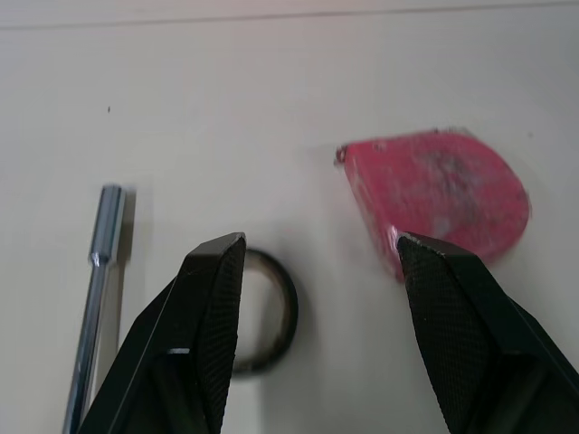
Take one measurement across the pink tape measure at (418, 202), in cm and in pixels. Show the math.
Physical size ≈ 6.1 cm
Edges: (362, 214), (521, 183)
Size in pixels = √((521 − 362)² + (214 − 183)²) = 162 px
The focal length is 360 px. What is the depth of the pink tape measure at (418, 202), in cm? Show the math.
Distance = focal length × physical size / size in pixels = 360 × 6.1 / 162 = 13.6 cm
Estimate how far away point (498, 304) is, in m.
0.065
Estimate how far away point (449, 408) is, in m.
0.073
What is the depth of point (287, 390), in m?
0.110
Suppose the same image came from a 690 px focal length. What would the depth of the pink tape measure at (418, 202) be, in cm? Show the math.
Distance = focal length × physical size / size in pixels = 690 × 6.1 / 162 = 26.0 cm
